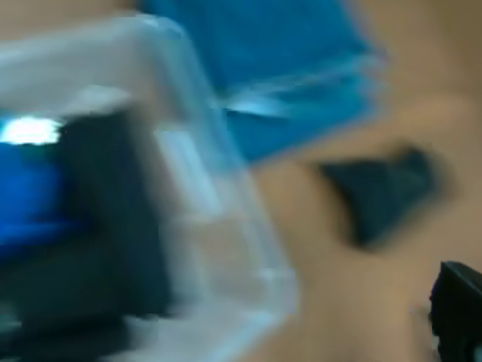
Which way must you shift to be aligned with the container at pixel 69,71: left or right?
Confirmed: left.
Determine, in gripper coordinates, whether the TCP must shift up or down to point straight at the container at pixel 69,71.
The gripper should go down.
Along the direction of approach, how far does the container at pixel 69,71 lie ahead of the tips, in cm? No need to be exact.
32 cm more.
